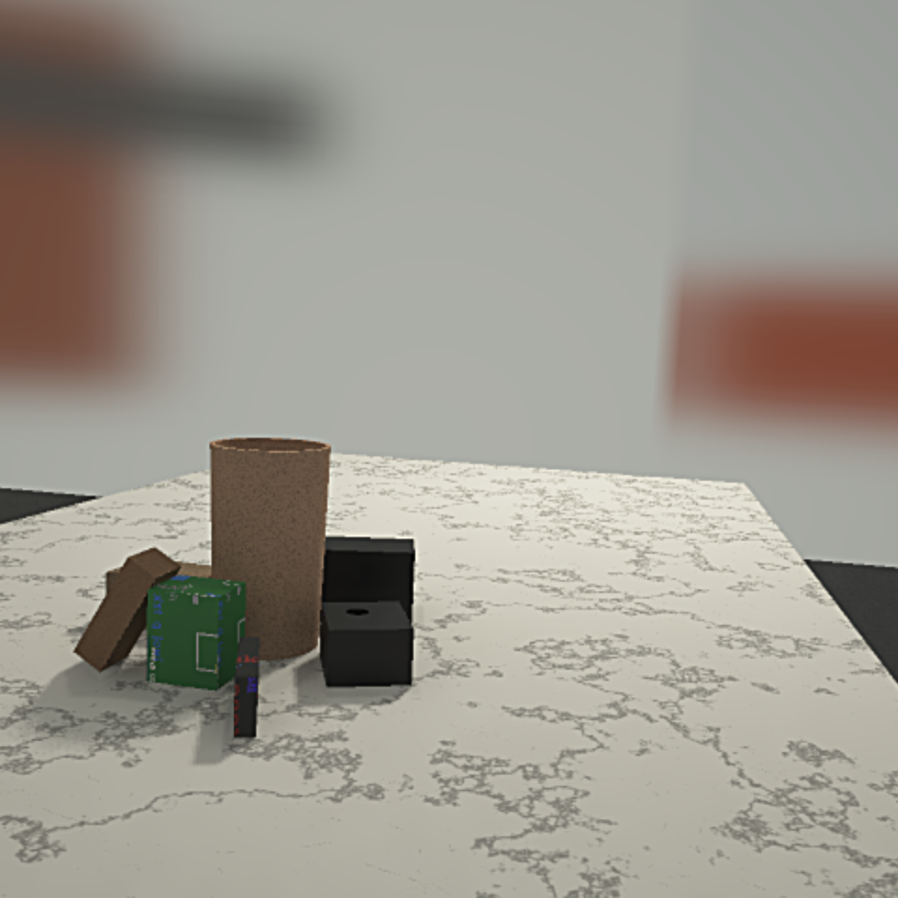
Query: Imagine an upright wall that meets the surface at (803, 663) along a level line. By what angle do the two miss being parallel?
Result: about 90°
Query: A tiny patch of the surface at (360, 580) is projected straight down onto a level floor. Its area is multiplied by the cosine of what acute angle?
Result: about 90°
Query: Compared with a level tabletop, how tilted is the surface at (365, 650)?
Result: about 90°
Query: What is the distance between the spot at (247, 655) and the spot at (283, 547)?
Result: about 13.1 cm
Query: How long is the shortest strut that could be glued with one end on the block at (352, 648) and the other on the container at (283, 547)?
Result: about 0.9 cm
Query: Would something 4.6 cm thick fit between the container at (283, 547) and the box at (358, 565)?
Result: no
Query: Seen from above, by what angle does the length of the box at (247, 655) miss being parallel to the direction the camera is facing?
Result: about 11°
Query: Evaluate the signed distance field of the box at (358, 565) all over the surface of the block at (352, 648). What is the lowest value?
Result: about 9.0 cm
